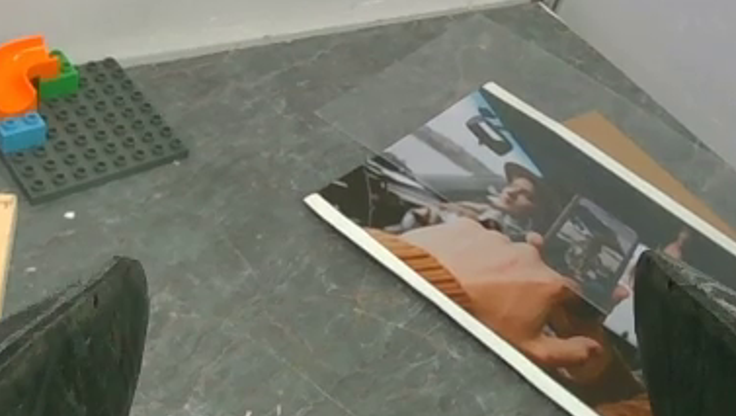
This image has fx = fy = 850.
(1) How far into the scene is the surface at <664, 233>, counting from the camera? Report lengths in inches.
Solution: 30.1 inches
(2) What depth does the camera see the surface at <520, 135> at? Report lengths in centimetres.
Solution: 81.0 centimetres
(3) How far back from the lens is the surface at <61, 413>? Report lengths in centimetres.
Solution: 11.3 centimetres
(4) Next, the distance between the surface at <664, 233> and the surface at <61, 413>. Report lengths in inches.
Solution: 28.4 inches
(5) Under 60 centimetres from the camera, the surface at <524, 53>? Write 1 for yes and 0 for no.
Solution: 0
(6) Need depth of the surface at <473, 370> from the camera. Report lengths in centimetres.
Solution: 60.7 centimetres
